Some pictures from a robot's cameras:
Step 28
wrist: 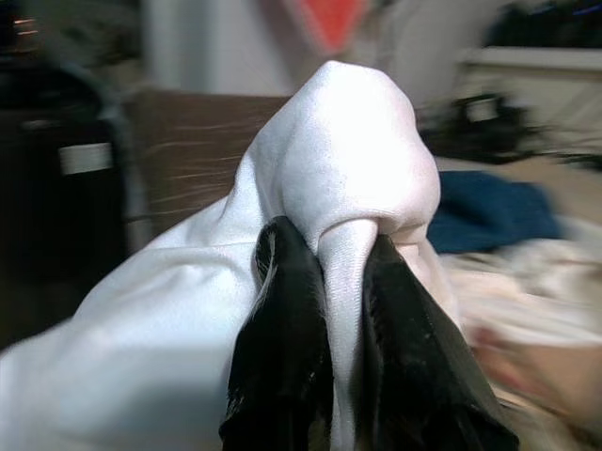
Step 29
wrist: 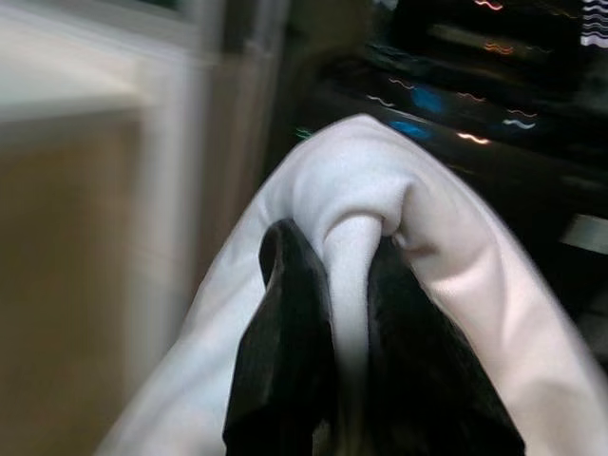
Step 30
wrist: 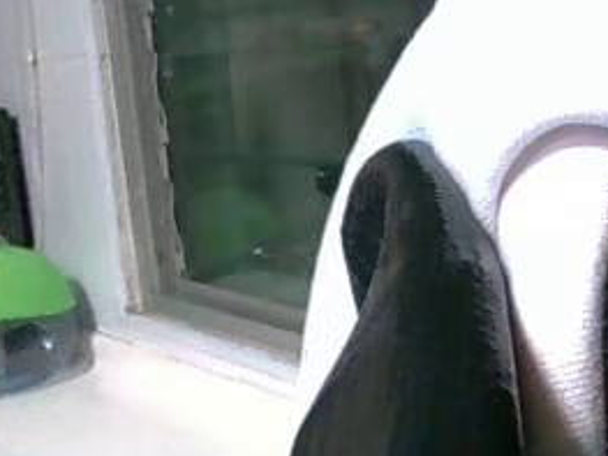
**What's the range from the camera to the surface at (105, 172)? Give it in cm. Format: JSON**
{"answer_cm": 110.7}

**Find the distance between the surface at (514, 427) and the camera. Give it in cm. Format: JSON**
{"answer_cm": 6.1}

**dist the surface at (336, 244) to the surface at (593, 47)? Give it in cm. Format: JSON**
{"answer_cm": 4.5}

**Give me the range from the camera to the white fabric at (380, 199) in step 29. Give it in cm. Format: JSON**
{"answer_cm": 7.5}

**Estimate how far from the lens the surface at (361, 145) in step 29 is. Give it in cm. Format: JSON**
{"answer_cm": 8.8}

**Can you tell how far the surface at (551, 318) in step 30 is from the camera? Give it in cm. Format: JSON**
{"answer_cm": 7.0}

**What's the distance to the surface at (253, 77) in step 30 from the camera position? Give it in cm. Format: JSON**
{"answer_cm": 95.6}

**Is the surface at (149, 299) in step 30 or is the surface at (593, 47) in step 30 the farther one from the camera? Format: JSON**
{"answer": "surface at (149, 299) in step 30"}

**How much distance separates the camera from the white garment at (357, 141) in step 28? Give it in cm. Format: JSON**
{"answer_cm": 9.0}

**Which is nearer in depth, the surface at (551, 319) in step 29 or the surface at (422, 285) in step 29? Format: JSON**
{"answer": "surface at (422, 285) in step 29"}

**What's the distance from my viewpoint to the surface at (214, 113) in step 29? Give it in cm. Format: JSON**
{"answer_cm": 51.7}

